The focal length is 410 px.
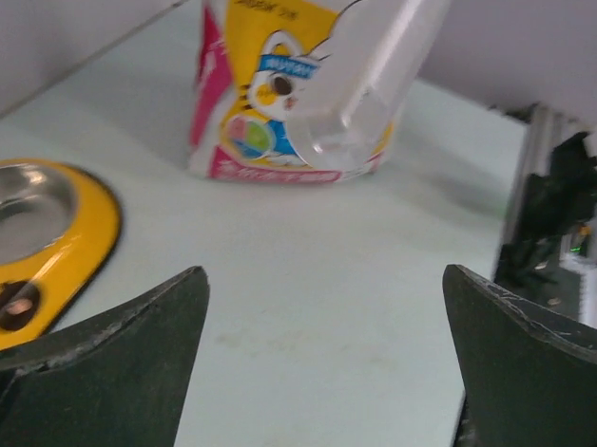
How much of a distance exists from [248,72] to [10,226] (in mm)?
335

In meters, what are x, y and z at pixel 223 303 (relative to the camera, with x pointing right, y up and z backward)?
(-0.085, -0.092, -0.477)

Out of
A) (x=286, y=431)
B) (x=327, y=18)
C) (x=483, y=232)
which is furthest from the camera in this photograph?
(x=483, y=232)

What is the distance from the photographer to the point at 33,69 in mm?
631

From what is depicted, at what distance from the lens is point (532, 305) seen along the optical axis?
0.323 feet

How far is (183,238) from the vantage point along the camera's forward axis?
20.50 inches

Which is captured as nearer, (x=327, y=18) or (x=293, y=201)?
(x=327, y=18)

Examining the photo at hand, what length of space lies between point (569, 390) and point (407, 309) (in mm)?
445

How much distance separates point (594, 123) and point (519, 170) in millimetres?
243

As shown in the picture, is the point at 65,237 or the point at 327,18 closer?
the point at 327,18

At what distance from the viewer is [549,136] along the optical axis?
719mm

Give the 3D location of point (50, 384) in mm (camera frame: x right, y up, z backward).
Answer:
(-40, -26, -69)

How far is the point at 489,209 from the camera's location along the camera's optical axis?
60.6 centimetres

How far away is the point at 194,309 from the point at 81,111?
59.7 centimetres

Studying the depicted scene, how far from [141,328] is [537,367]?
8.8 cm

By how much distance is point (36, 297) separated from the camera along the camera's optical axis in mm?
428

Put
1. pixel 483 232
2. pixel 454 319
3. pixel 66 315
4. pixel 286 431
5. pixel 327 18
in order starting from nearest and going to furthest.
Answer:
1. pixel 454 319
2. pixel 327 18
3. pixel 286 431
4. pixel 66 315
5. pixel 483 232

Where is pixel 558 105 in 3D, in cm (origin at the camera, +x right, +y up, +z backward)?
(50.8, 23.0, -75.8)

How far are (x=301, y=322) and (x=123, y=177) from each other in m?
0.309

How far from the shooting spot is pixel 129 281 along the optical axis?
481 millimetres

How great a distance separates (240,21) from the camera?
379 millimetres

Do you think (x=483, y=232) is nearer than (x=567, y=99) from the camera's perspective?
Yes

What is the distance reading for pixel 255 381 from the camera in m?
0.432
